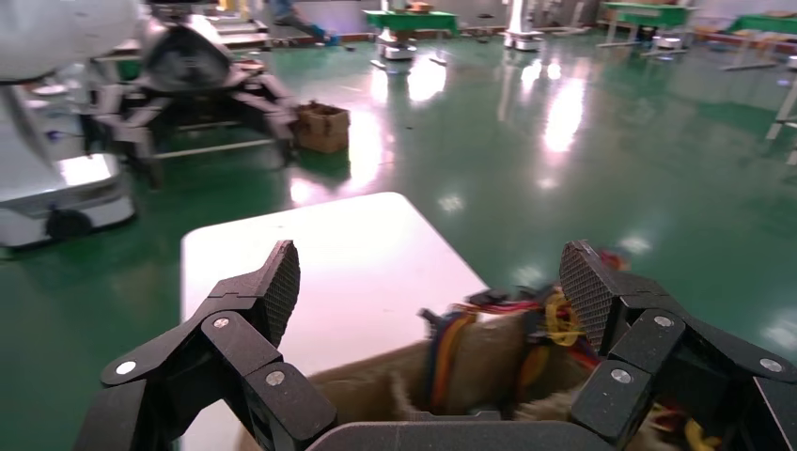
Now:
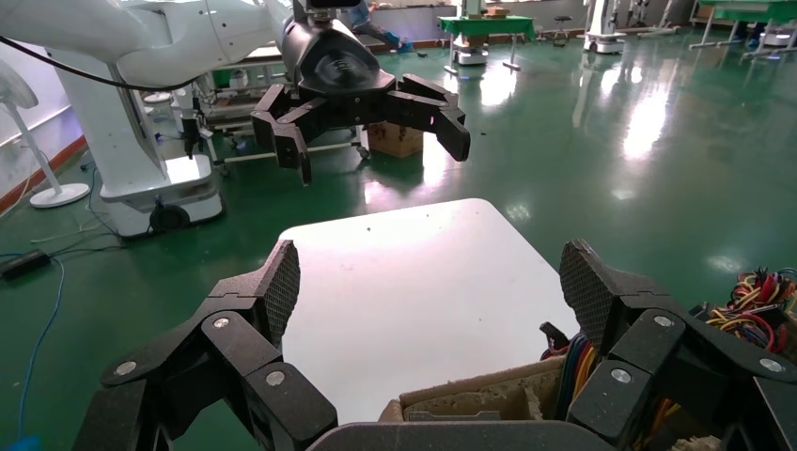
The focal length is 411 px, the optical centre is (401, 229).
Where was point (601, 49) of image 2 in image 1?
[520, 46]
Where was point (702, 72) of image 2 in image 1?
[609, 70]
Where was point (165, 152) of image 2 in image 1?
[61, 151]
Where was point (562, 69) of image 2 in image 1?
[486, 65]
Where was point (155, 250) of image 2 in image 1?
[53, 260]
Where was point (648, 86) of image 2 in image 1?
[564, 83]
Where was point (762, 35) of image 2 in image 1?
[656, 37]
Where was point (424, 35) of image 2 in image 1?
[351, 28]
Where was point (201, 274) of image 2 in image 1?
[111, 283]
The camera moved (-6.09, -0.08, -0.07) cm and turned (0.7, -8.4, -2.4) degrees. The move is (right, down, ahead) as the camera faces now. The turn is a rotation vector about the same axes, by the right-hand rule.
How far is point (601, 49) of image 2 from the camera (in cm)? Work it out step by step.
Same point in image 1: (520, 46)
Lens distortion: small
With the camera's turn undone = (520, 46) rotated by (-0.7, 8.4, 2.4) degrees = (596, 48)
Shift in x = 596 − 601 = -5 px, too small to triangulate
Depth ≈ 607.2 cm
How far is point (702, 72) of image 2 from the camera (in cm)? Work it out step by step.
Same point in image 1: (609, 70)
Lens distortion: small
With the camera's turn undone = (609, 70) rotated by (-0.7, 8.4, 2.4) degrees = (697, 72)
Shift in x = 697 − 702 = -5 px, too small to triangulate
Depth ≈ 484.1 cm
